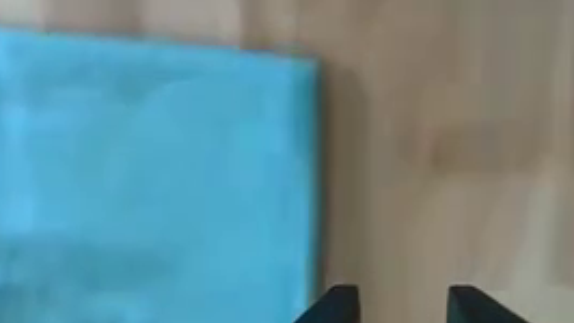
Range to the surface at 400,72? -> 17.9 centimeters.
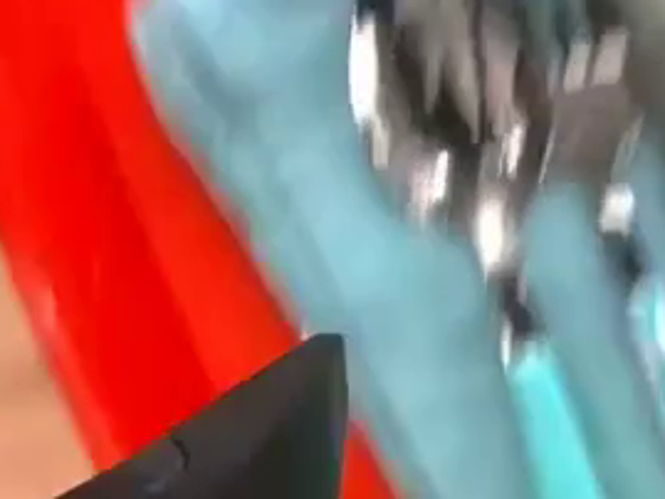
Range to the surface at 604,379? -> 16.8 centimeters.
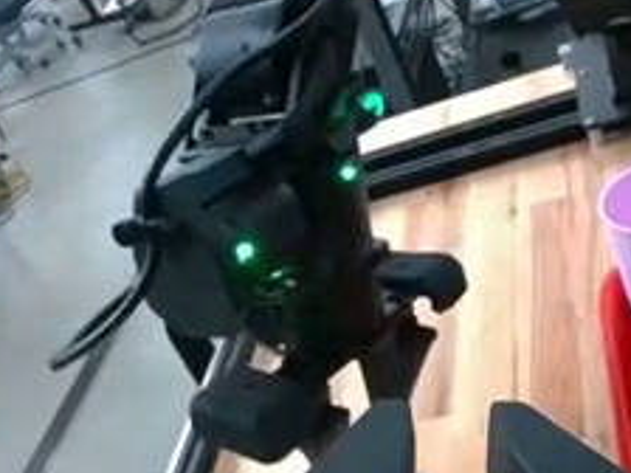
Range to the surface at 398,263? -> 55.9 centimeters.
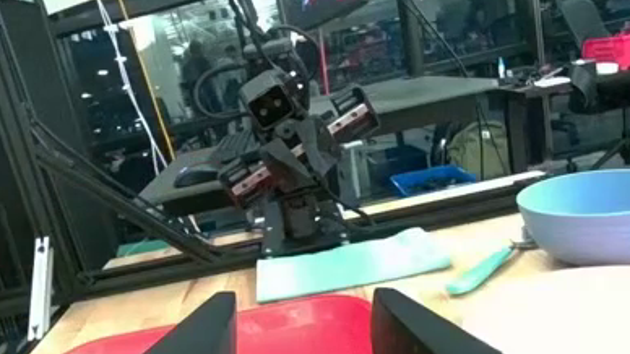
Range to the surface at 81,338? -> 61.1 centimeters.
